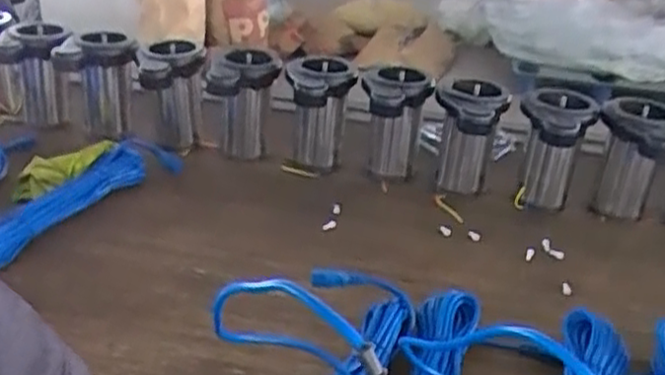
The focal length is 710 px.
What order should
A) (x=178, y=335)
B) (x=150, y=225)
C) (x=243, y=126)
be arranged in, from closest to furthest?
(x=178, y=335) < (x=150, y=225) < (x=243, y=126)

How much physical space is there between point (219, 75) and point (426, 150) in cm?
47.5

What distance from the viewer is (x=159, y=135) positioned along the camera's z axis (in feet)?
4.484

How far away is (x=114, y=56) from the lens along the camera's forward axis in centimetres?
137.3

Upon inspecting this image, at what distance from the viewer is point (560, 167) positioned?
115.8cm

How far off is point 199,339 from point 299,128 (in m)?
0.539

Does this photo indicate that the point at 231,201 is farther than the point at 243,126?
No

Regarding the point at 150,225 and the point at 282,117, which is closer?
the point at 150,225

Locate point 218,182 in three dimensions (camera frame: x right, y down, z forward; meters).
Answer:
(-0.197, -0.009, 1.225)

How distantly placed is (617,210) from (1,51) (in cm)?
112.1

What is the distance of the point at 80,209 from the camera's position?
3.916ft

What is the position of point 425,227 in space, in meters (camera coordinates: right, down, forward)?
(0.157, 0.067, 1.192)

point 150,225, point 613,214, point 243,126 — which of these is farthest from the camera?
point 243,126

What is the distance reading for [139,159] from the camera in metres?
1.307

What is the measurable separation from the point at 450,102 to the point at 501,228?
0.241 meters

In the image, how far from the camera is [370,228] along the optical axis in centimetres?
116.1

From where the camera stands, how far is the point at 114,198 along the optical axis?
3.984 feet

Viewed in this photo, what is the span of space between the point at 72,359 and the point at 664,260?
0.937 m

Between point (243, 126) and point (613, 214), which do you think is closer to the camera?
point (613, 214)

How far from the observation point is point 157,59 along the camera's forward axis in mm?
1293

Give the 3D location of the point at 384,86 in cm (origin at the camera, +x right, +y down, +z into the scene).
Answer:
(8.9, -17.4, 122.4)

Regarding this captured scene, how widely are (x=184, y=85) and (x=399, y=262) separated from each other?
51.7 centimetres

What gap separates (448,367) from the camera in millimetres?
806
